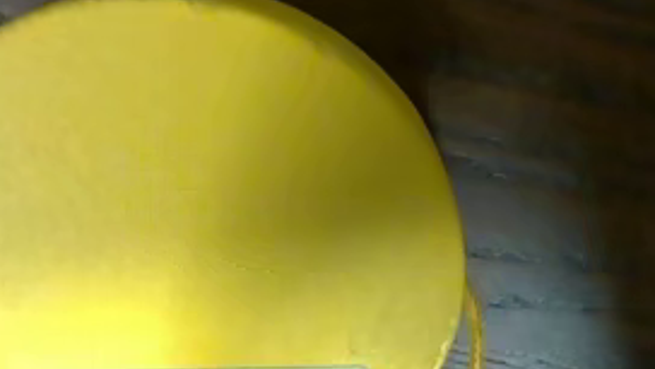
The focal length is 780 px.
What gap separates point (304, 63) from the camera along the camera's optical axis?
6.2 cm

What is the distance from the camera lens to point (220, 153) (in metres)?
0.07

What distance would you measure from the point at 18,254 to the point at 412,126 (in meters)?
0.04

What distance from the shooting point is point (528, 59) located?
70mm

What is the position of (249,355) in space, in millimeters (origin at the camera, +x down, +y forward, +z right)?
(15, 71, -7)

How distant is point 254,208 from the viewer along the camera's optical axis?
0.07m

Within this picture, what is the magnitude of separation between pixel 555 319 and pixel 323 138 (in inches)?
1.41

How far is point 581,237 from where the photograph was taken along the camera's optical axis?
0.08 meters

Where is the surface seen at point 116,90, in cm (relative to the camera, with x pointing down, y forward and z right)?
(-0.7, 6.3, -1.6)

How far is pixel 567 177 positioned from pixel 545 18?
0.052 ft

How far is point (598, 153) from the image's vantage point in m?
0.07

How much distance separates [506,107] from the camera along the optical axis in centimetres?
7.2

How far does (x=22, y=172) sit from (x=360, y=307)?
0.097 feet

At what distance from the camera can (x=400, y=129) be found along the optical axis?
0.208ft

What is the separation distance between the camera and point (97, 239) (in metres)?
0.07

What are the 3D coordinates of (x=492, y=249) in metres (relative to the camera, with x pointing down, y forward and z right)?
(0.007, 0.079, 0.017)
